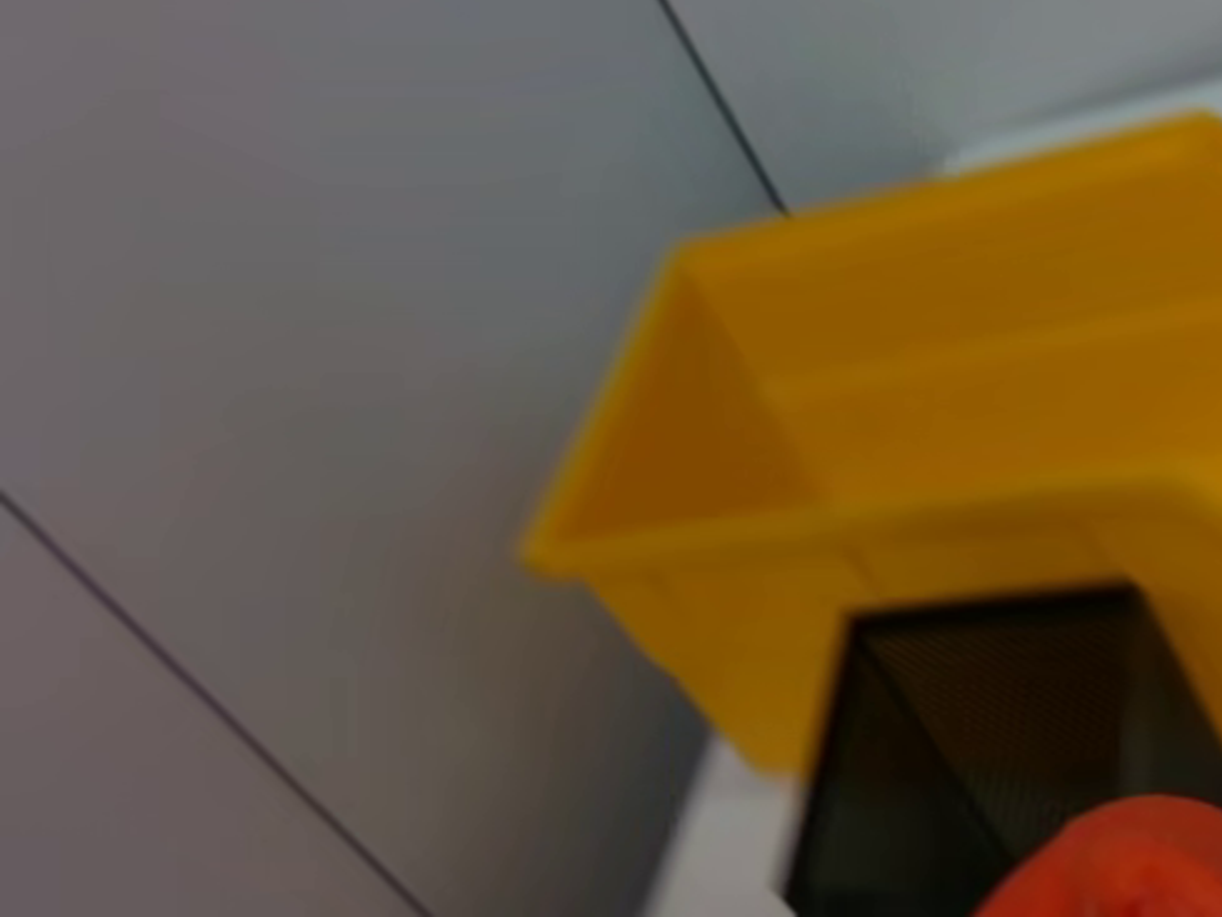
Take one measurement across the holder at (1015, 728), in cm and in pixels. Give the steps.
Physical size ~ 8.7 cm
Opposite edges: (814, 777), (1214, 730)
Apparent size = sqrt((1214 - 814)**2 + (777 - 730)**2) = 403 px
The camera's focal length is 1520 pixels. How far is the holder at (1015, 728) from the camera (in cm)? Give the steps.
Distance = focal length * physical size / apparent size = 1520 * 8.7 / 403 = 32.8 cm
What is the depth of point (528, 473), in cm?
53.9
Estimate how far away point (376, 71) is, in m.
0.517
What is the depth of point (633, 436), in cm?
45.2
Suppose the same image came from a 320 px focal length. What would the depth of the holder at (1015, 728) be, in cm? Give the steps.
Distance = focal length * physical size / apparent size = 320 * 8.7 / 403 = 6.9 cm
